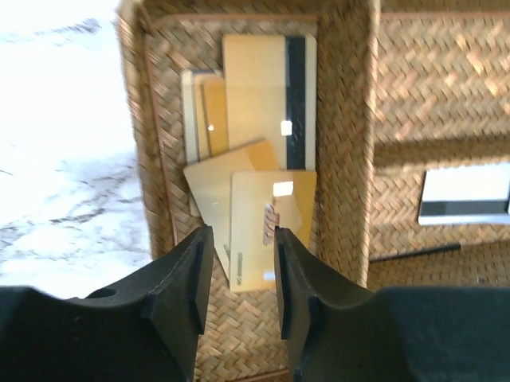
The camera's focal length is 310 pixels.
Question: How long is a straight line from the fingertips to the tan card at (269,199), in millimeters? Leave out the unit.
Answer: 51

